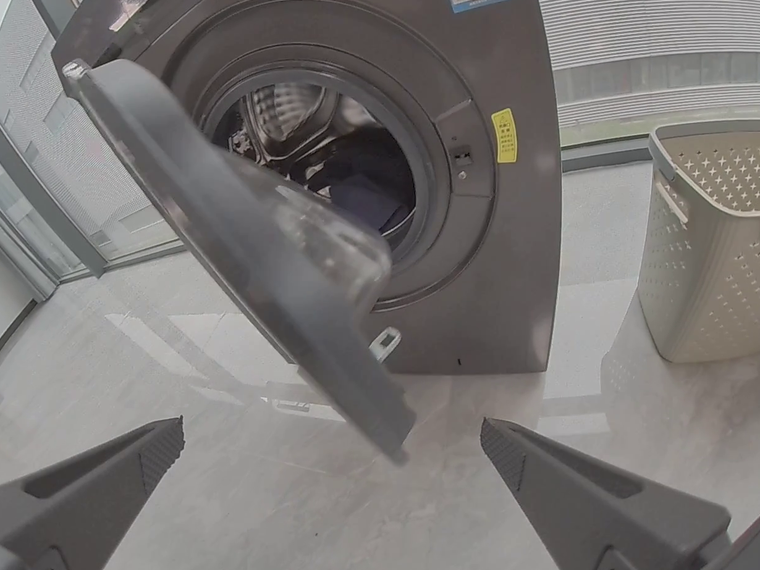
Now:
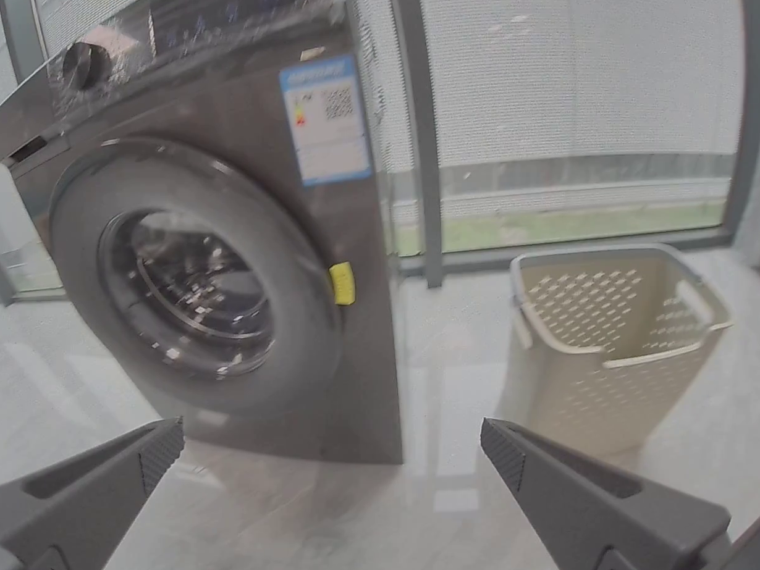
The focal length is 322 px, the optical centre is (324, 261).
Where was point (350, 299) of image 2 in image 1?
[512, 156]
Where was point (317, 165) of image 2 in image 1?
out of view
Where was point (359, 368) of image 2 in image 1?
[515, 250]
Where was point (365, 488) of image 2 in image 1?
[504, 401]
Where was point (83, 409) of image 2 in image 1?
[191, 353]
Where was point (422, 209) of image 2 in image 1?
hidden
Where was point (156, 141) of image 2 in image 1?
[260, 0]
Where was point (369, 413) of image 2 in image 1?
[518, 308]
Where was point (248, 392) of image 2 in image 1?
[379, 299]
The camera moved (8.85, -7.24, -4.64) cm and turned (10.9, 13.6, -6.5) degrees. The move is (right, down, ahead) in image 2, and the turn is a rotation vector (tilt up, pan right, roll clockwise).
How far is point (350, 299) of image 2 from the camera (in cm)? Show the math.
Same point in image 1: (512, 156)
Lens distortion: too large to triangulate
Depth by eye ≈ 37.7 cm
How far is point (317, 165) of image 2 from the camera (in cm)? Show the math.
Same point in image 1: out of view, so can't triangulate
Depth by eye ≈ 30.1 cm
